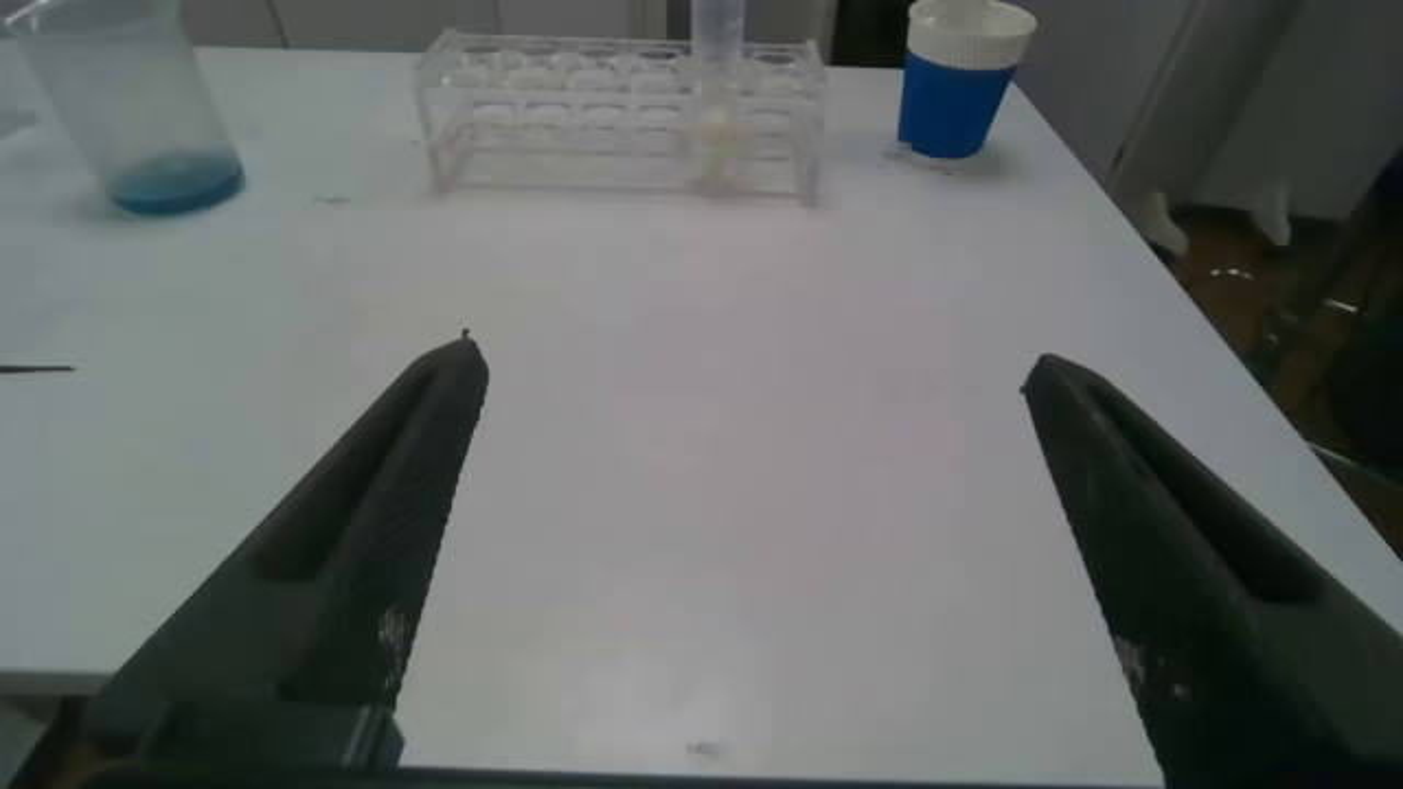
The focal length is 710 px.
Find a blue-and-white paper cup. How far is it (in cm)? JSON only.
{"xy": [967, 42], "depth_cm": 42.4}
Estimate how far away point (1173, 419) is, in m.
0.318
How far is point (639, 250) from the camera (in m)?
0.401
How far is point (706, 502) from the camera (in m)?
0.278
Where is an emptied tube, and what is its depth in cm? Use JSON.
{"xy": [724, 132], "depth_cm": 42.2}
